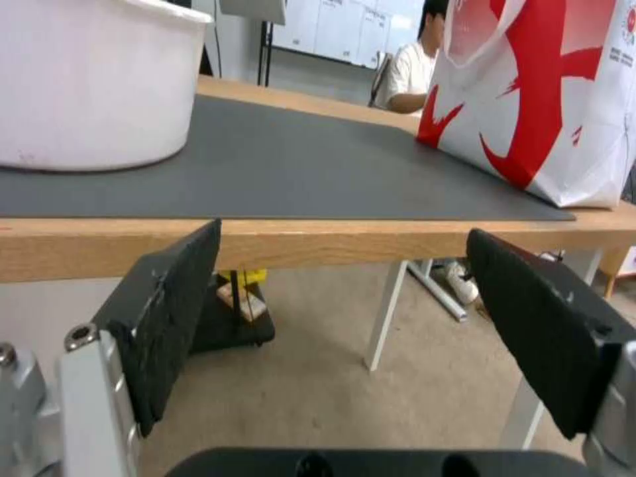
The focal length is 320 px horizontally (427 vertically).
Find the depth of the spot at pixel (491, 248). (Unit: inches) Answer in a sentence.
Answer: Measured from the camera, the spot at pixel (491, 248) is 4.6 inches away.
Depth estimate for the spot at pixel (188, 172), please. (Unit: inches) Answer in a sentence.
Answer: The depth of the spot at pixel (188, 172) is 10.7 inches.
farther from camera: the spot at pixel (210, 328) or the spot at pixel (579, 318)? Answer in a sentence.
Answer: Seen from the camera, of the spot at pixel (210, 328) and the spot at pixel (579, 318) the further one is the spot at pixel (210, 328).
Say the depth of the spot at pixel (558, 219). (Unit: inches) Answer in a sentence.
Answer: In camera coordinates, the spot at pixel (558, 219) has a depth of 16.5 inches.
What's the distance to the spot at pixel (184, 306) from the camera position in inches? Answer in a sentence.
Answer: The z-distance from the camera to the spot at pixel (184, 306) is 4.0 inches.
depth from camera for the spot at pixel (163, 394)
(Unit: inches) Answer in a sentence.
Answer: The depth of the spot at pixel (163, 394) is 3.5 inches.
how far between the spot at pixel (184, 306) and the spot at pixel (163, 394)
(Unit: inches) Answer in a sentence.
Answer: Measured point to point, the spot at pixel (184, 306) and the spot at pixel (163, 394) are 0.8 inches apart.
